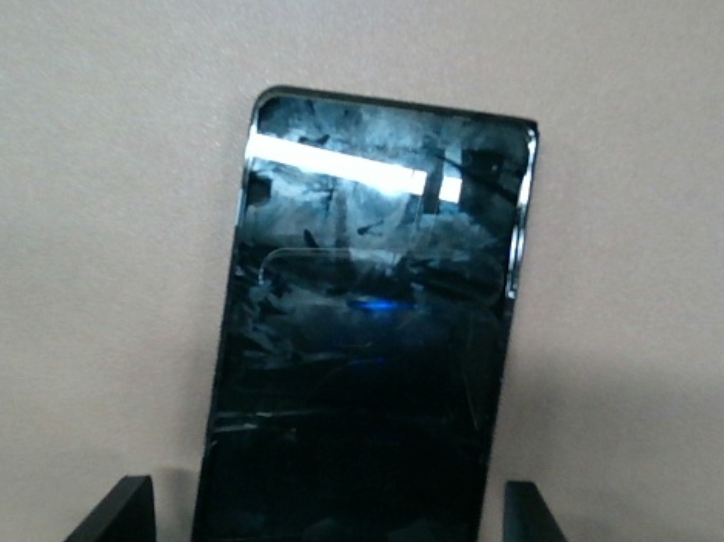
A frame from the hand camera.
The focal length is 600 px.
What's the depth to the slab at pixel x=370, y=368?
14.5cm
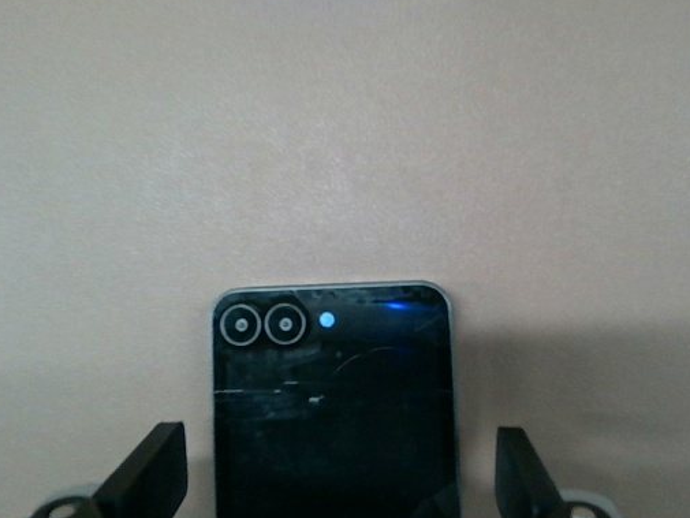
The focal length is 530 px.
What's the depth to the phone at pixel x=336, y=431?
15.3cm
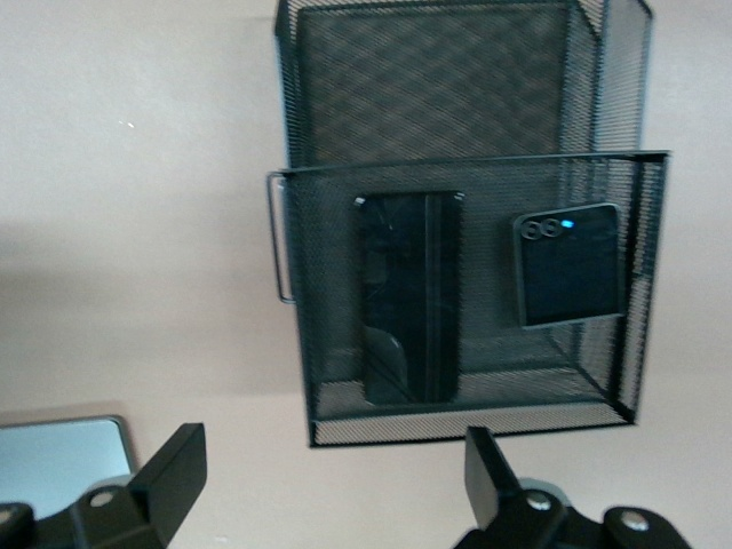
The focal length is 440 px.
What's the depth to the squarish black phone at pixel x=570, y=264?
30.4cm
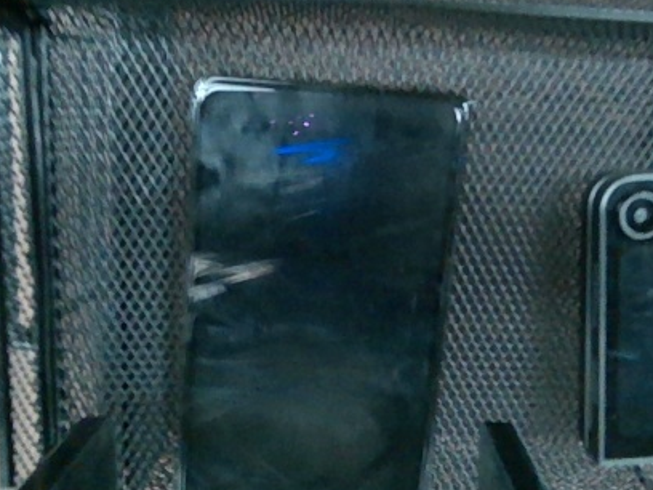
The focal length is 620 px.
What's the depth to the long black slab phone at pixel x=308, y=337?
17.1cm
